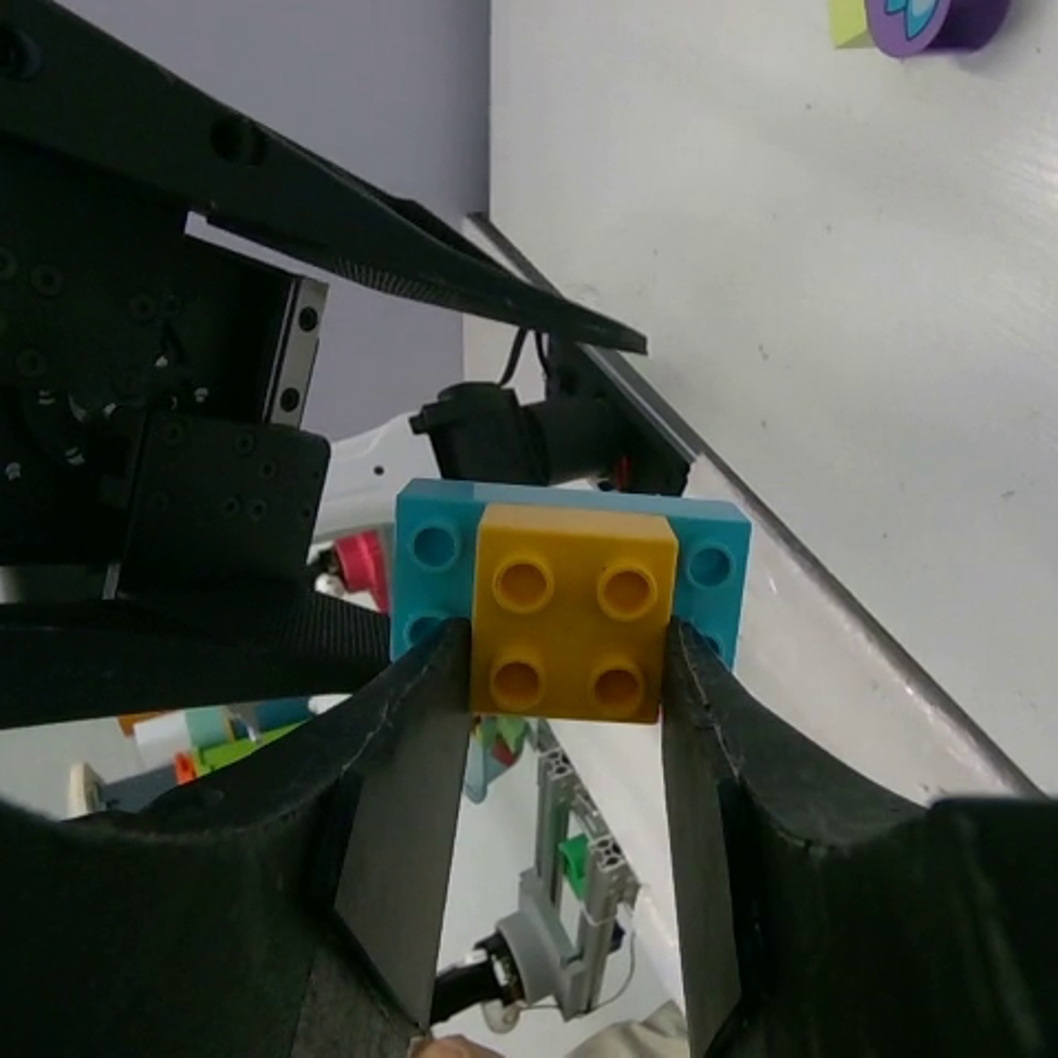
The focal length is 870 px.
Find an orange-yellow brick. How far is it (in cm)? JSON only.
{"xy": [574, 585], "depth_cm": 13.7}
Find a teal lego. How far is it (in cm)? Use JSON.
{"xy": [437, 512], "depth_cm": 14.9}
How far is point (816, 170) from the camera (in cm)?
39.8
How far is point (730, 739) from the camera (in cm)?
9.0
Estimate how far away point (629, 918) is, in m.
0.95
